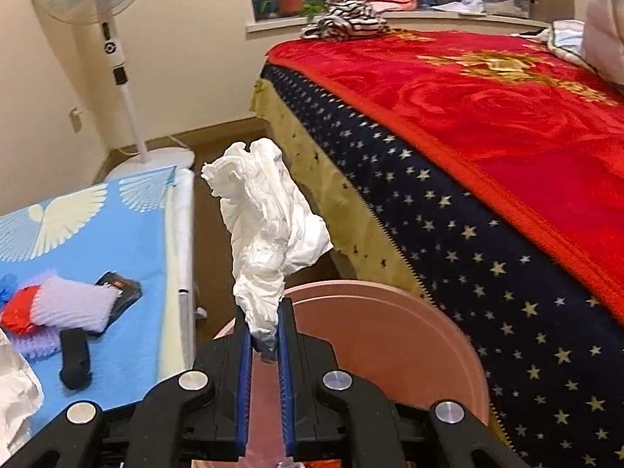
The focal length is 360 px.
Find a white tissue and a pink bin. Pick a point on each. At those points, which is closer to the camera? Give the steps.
White tissue: pixel (278, 237), depth ≈ 11.9 cm
Pink bin: pixel (389, 338), depth ≈ 35.0 cm
Depths: 11.9 < 35.0
Closer to the camera: white tissue
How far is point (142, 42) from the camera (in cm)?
135.0
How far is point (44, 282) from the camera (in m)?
0.35
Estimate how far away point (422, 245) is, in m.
0.32
